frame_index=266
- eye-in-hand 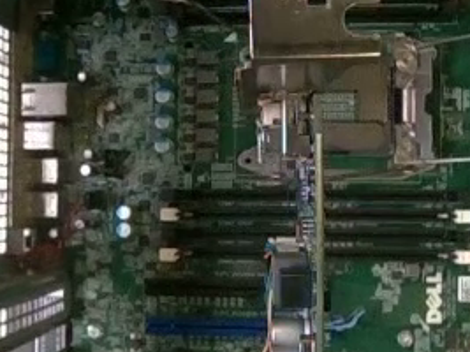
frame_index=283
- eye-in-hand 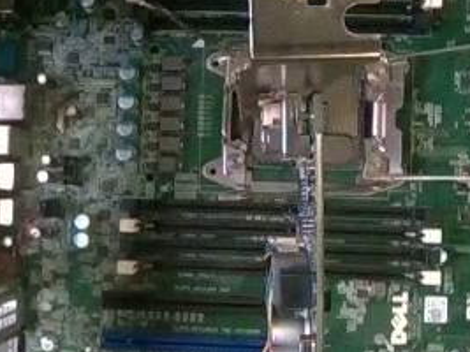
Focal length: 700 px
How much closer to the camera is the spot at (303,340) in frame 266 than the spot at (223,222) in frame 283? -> 213 millimetres
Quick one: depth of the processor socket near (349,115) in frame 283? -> 354 millimetres
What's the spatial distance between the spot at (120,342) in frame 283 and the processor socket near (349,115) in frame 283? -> 164 millimetres
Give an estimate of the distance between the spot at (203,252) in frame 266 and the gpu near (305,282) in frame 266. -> 229 millimetres
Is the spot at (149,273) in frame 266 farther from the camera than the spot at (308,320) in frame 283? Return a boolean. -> true
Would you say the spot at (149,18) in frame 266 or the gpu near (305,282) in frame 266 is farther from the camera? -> the spot at (149,18) in frame 266
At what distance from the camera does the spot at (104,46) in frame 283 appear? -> 363 millimetres
